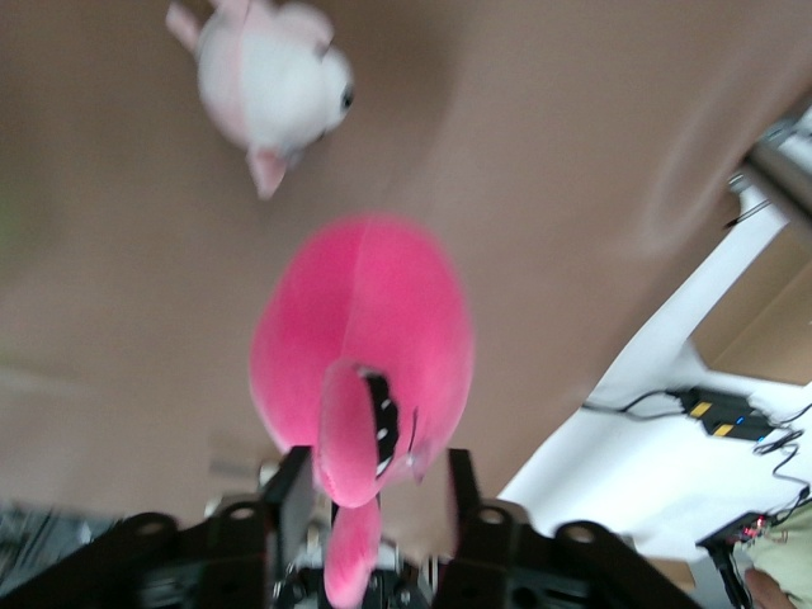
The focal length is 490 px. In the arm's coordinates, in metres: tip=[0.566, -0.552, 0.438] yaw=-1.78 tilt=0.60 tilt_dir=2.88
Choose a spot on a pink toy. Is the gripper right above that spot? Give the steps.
Pink toy: pixel (362, 352)
Going straight down, the gripper lands at: (385, 414)
Gap right in the picture: about -0.013 m
Gap up in the picture: about 0.001 m
Picture right, in the arm's axes = (cos(yaw), sin(yaw)) = (cos(-1.78), sin(-1.78)) = (-0.208, -0.978)
Picture up, in the arm's axes = (-sin(yaw), cos(yaw)) = (0.978, -0.208)
Move = gap right * picture right + gap up * picture up = -0.013 * (-0.208, -0.978) + 0.001 * (0.978, -0.208) = (0.004, 0.013) m
Goal = tip + move = (0.566, -0.552) + (0.004, 0.013) = (0.570, -0.539) m
Distance to move = sqrt(0.004^2 + 0.013^2) = 0.014 m
Lined up (within 0.02 m)? 0.014 < 0.02, so yes
